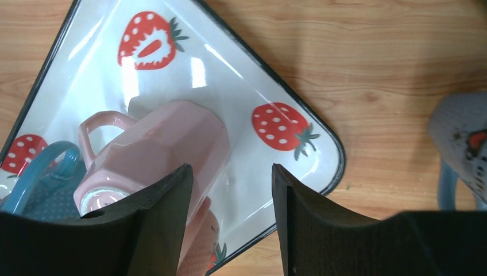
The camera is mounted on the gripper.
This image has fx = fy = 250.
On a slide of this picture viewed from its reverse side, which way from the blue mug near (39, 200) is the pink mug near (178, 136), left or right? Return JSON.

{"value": "left"}

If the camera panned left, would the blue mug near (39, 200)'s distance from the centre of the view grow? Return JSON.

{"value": "no"}

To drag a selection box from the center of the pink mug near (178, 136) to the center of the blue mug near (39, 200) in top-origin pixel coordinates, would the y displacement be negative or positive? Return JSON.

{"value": "positive"}

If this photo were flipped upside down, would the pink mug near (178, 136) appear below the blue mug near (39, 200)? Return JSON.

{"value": "yes"}

